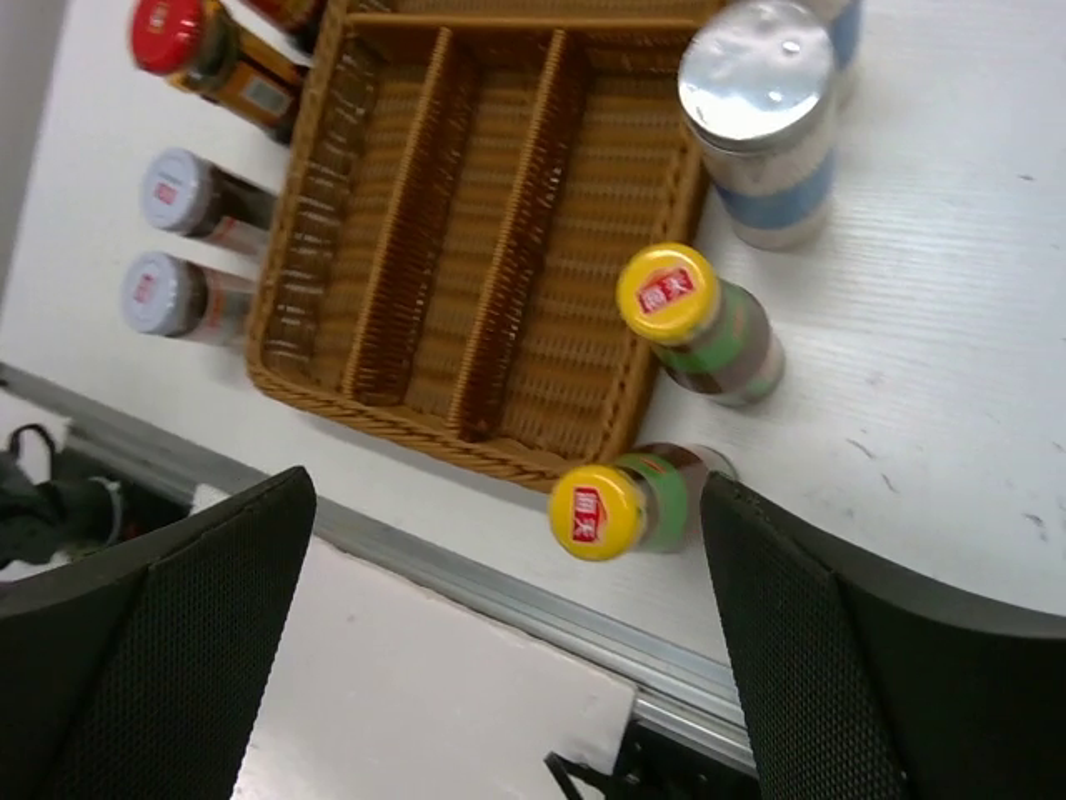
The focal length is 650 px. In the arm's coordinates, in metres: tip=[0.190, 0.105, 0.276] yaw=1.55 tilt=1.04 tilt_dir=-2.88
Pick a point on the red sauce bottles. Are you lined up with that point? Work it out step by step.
Red sauce bottles: pixel (595, 512)
Spot straight below the gripper: (615, 479)
Offset right in the image ≈ -0.006 m
Offset up in the image ≈ -0.011 m
Image right, in the arm's axes = (cos(yaw), sin(yaw)) = (cos(1.55), sin(1.55)) = (0.021, 1.000)
Image up, in the arm's axes = (-sin(yaw), cos(yaw)) = (-1.000, 0.021)
Move = offset right · image right + offset up · image up = -0.006 · (0.021, 1.000) + (-0.011) · (-1.000, 0.021) = (0.011, -0.006) m
Target = tip + move = (0.190, 0.105) + (0.011, -0.006) = (0.201, 0.099) m
Distance to move = √(0.011² + (-0.006)²) = 0.013 m
Lined up (within 0.02 m)? 0.013 < 0.02, so yes
